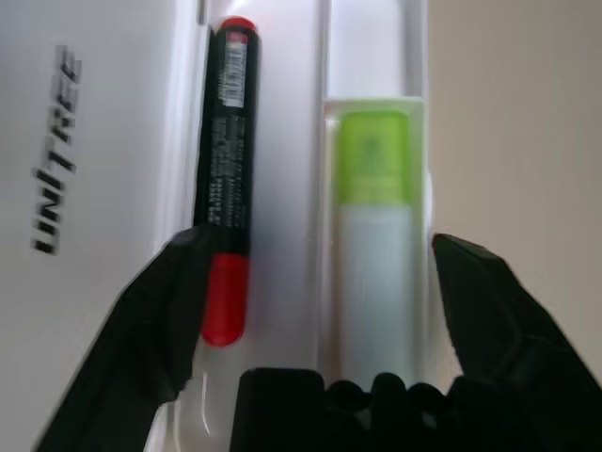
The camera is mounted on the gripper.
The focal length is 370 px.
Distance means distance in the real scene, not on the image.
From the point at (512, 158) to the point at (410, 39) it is 6.3 centimetres.
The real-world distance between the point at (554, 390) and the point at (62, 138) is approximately 12.6 centimetres.
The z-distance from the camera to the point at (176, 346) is 8.4 centimetres.
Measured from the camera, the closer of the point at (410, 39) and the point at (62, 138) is the point at (62, 138).
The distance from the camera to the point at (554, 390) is 6.6 centimetres.
